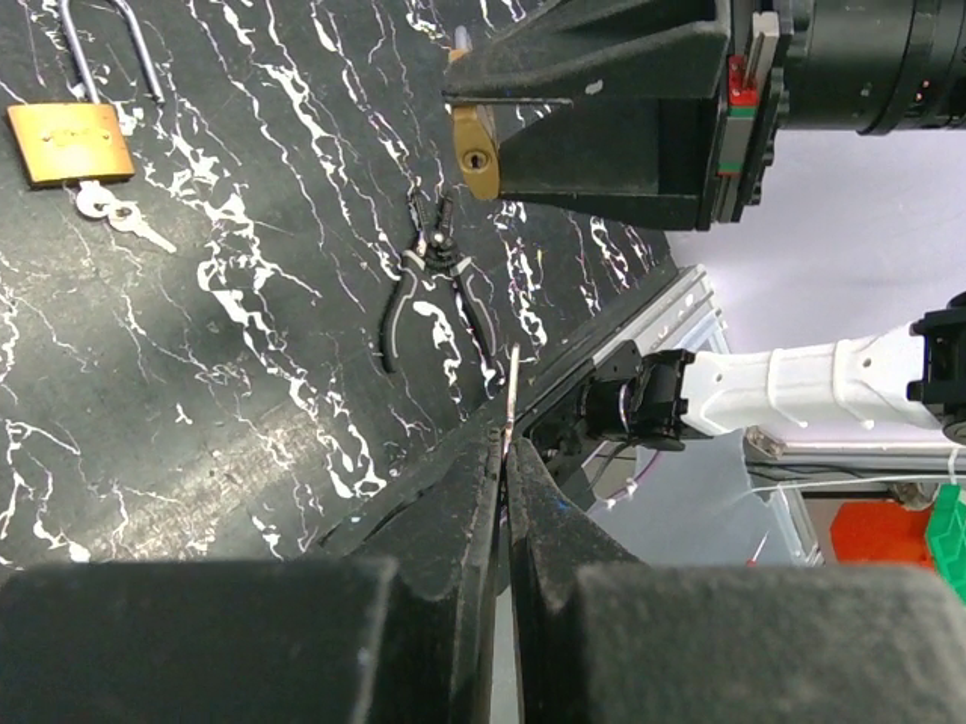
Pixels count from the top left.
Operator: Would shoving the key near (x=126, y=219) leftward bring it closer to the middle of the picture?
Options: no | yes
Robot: no
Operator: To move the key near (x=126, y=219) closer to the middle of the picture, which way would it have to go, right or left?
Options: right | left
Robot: right
